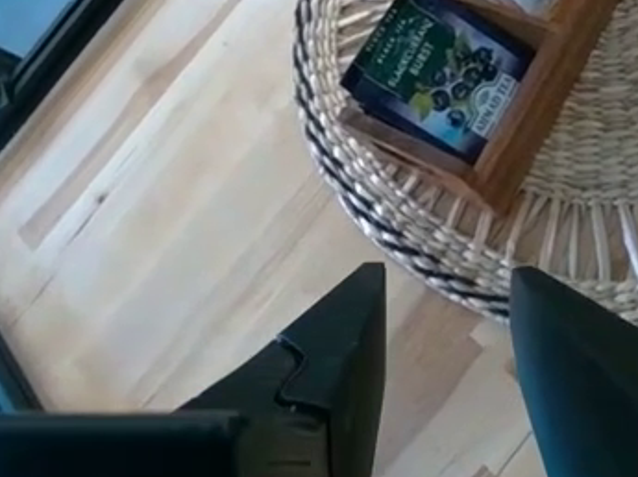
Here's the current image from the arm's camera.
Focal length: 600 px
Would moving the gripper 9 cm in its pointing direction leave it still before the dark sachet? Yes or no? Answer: yes
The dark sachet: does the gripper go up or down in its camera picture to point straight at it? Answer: up
